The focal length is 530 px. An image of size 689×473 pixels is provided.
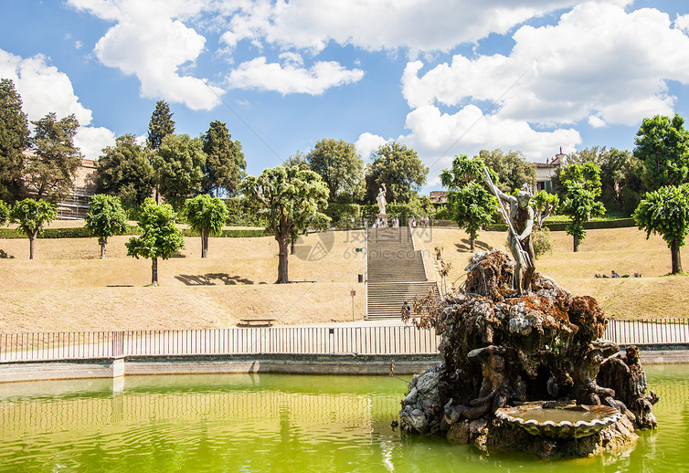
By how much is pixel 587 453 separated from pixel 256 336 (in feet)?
56.9

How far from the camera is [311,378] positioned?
20.1 m

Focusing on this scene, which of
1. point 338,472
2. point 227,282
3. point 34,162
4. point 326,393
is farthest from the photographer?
point 34,162

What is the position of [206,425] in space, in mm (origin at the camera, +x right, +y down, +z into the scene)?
(-3778, 5158, 14572)

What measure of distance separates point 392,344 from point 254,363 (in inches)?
243

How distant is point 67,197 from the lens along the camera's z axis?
73296 mm

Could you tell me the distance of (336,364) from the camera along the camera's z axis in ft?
66.5

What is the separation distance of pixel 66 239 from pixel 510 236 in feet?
174

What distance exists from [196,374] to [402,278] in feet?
74.6

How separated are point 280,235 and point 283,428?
28337mm

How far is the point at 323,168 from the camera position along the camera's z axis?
76981 millimetres

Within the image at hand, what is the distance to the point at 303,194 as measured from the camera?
136 ft

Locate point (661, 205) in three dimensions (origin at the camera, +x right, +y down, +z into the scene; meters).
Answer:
(23.69, -2.29, 38.95)

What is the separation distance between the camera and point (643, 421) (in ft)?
40.6

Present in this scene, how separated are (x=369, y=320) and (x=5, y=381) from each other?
783 inches

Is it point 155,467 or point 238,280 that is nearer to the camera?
point 155,467

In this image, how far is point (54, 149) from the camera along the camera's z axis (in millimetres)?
65492

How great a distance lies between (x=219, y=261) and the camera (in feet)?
157

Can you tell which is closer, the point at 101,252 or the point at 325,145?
the point at 101,252

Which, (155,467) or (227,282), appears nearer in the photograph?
(155,467)

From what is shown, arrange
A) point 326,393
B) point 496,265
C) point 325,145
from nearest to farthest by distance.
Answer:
point 496,265
point 326,393
point 325,145

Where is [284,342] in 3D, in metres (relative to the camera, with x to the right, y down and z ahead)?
(-2.81, 5.01, 24.99)

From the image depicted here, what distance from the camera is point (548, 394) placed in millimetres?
12239
